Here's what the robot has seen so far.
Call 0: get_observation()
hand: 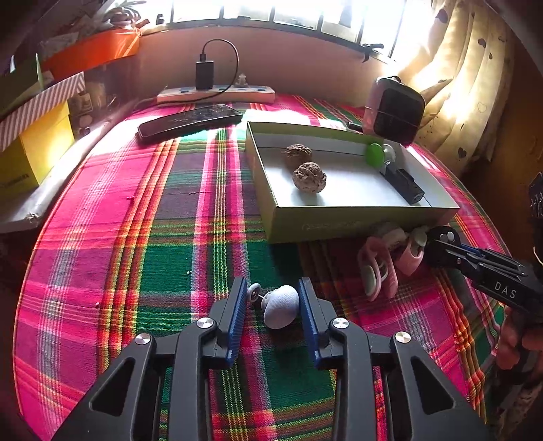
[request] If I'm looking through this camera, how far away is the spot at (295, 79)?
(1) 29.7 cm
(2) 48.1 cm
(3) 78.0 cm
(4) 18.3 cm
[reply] (2)
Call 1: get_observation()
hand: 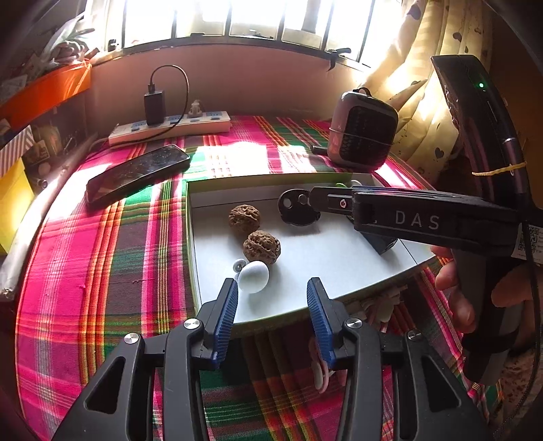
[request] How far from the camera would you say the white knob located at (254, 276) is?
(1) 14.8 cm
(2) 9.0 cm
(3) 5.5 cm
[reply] (1)
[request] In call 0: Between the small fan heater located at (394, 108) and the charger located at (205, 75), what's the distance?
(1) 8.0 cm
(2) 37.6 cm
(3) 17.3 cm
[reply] (2)
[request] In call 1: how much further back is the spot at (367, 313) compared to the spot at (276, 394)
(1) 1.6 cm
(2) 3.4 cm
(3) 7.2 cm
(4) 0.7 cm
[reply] (2)
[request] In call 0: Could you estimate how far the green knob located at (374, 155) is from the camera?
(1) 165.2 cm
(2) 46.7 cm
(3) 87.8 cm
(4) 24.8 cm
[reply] (4)
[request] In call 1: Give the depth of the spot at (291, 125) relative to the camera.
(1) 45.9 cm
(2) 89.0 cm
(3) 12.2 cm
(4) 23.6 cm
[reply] (1)
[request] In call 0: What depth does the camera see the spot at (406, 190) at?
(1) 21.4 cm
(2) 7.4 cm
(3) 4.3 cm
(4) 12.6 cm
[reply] (1)
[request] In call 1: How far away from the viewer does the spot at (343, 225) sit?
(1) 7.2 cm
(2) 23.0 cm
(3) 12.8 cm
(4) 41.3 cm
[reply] (2)
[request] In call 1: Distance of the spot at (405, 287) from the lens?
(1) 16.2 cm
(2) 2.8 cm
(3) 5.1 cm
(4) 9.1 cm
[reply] (1)
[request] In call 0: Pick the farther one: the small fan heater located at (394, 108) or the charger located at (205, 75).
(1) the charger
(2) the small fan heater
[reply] (1)
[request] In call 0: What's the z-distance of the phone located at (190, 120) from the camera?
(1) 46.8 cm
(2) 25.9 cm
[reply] (2)
